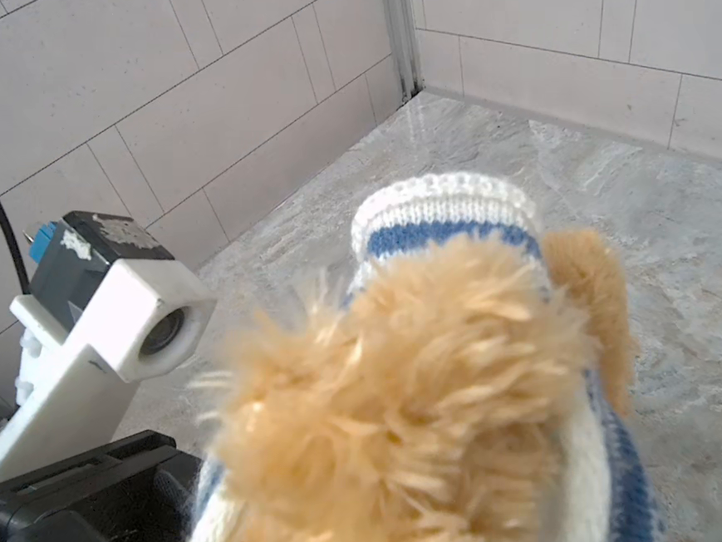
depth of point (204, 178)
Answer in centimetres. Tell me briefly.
Roughly 74.8 cm.
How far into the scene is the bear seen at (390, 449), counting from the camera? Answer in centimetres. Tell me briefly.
Estimated at 7.8 cm.
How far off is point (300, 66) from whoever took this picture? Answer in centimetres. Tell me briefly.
79.0 cm, roughly.
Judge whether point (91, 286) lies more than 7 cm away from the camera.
yes
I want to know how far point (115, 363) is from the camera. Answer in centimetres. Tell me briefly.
Around 16.8 cm.
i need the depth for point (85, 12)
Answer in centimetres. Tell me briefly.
I'd say 59.5 cm.
